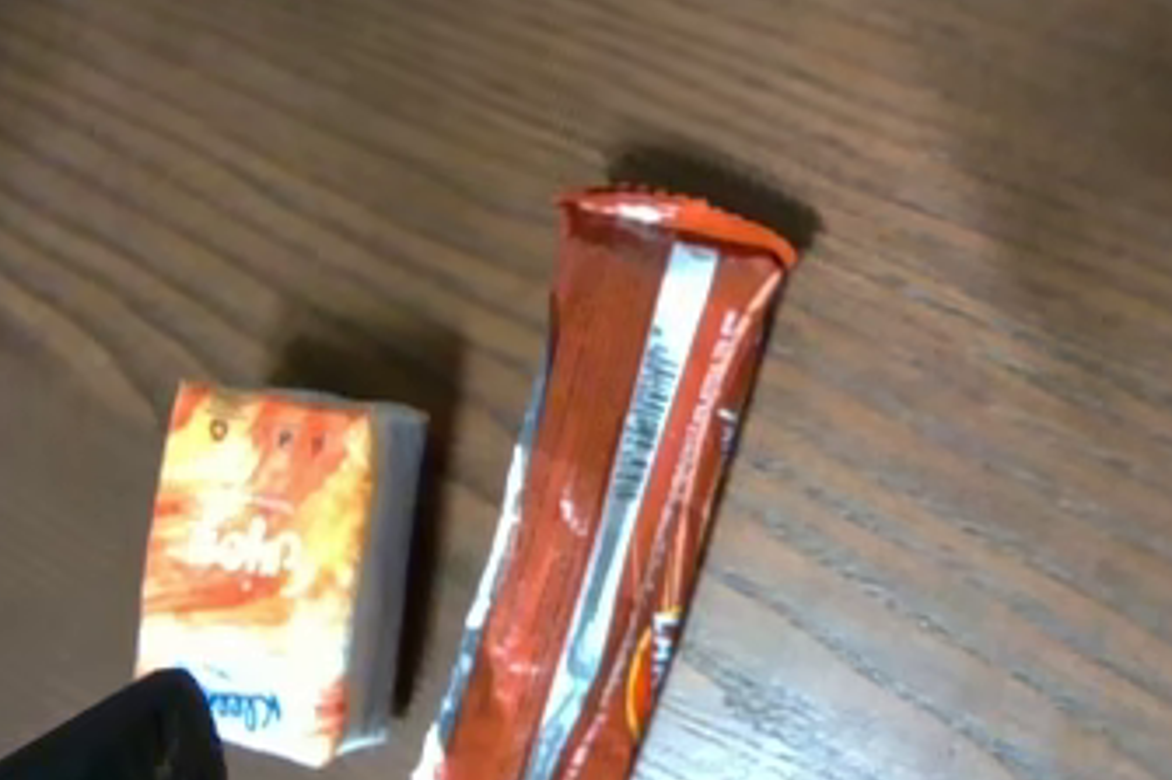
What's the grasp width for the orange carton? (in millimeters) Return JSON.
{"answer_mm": 55}
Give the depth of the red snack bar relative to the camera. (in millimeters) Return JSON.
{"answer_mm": 218}
